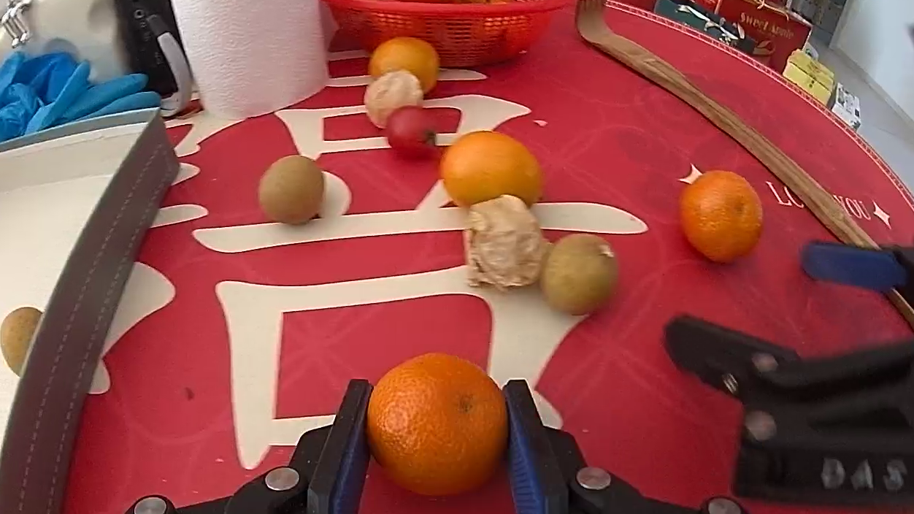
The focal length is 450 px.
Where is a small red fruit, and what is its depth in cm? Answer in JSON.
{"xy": [408, 127], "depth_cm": 18.1}
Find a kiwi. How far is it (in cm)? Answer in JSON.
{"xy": [290, 183], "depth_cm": 15.5}
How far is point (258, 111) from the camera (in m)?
0.216
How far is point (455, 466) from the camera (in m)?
0.095
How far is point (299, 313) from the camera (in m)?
0.146
